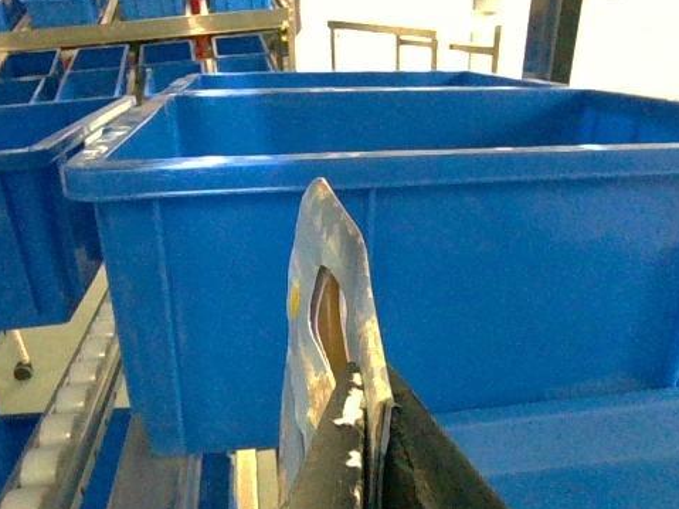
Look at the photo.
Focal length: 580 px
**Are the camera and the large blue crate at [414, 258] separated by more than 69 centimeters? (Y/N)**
N

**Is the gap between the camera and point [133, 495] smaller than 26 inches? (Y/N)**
Y

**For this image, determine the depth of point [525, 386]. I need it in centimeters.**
34.2 centimeters

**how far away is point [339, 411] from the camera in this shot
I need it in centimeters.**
8.1 centimeters

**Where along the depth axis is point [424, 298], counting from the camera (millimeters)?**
303 millimeters

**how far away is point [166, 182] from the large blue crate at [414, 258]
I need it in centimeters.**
12.6 centimeters

